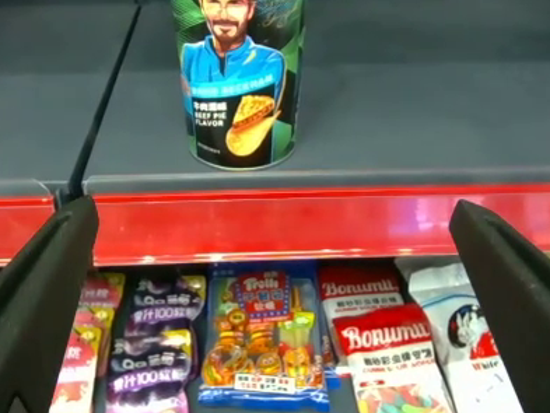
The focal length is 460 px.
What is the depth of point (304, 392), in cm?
55.6
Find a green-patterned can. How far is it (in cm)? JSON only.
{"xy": [238, 11], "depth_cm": 18.9}
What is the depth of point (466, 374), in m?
0.548
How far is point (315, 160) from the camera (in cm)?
24.9
